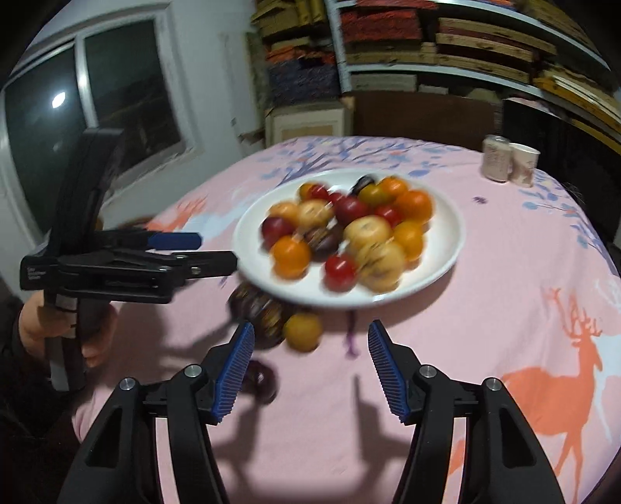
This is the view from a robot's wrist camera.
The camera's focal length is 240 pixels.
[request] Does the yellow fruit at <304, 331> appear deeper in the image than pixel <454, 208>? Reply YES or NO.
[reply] NO
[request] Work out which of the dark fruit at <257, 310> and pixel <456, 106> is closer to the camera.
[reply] the dark fruit at <257, 310>
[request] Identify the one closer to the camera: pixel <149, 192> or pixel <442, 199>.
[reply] pixel <442, 199>
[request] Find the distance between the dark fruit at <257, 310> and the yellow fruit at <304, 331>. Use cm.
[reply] roughly 3.9 cm
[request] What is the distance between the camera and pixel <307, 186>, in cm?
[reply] roughly 30.5 cm
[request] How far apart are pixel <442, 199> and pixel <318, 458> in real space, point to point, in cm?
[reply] roughly 29.4 cm
